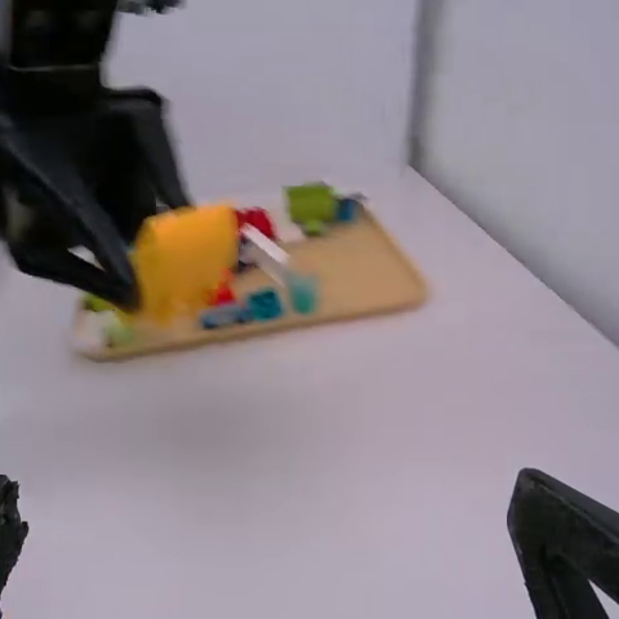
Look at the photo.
Input: Describe the move, relative to the hand, that would put the fingertips at the yellow block.
Output: left: 1.0 inches, up: 0.8 inches, forward: 3.4 inches
